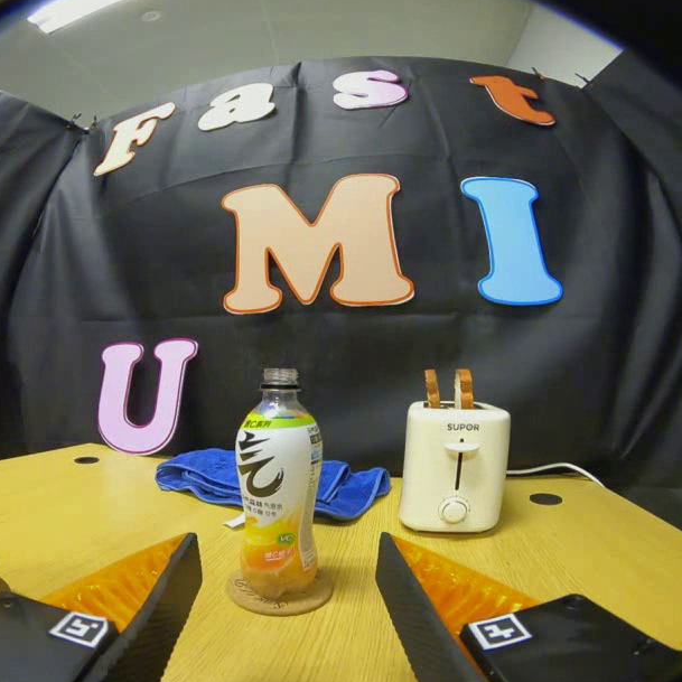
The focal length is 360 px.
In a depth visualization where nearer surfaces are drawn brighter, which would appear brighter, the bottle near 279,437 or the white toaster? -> the bottle
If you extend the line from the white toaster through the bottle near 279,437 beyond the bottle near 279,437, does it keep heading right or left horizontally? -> left
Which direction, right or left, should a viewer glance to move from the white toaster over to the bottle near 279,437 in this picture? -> left
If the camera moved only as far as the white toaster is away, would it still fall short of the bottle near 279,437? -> no
